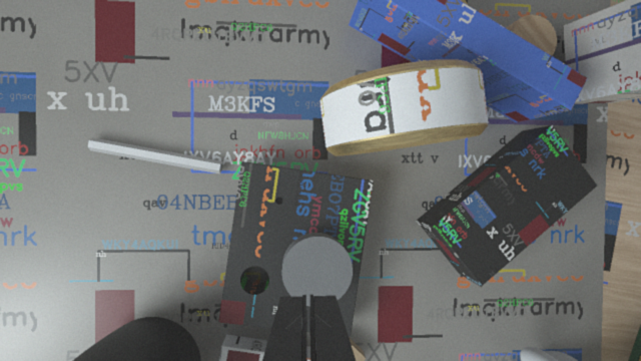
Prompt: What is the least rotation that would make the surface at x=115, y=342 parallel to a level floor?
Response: Roughly 88 degrees.

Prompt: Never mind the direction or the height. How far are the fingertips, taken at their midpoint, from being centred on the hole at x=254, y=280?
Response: Roughly 3.4 centimeters.

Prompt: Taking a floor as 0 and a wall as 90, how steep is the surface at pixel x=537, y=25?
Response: Roughly 0 degrees.

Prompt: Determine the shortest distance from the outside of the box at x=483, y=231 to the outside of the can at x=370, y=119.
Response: Roughly 3.0 centimeters.

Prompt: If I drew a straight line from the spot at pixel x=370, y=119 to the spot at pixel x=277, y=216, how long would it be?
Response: Roughly 8.5 centimeters.

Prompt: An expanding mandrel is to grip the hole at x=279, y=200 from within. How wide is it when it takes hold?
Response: Roughly 0.4 centimeters.

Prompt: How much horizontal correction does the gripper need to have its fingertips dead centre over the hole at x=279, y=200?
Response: Roughly 2.8 centimeters.

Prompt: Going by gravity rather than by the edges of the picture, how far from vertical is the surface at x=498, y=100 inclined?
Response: Roughly 0 degrees.

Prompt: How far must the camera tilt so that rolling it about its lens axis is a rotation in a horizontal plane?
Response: Roughly 5 degrees.

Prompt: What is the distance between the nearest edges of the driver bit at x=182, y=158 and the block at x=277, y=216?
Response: Roughly 1.4 centimeters.

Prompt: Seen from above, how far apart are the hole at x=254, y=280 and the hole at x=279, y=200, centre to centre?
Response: Roughly 4.9 centimeters.

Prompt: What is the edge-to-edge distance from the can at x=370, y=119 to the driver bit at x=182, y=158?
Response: Roughly 6.9 centimeters.

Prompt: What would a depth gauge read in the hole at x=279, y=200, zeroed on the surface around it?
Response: Roughly 0.3 centimeters.

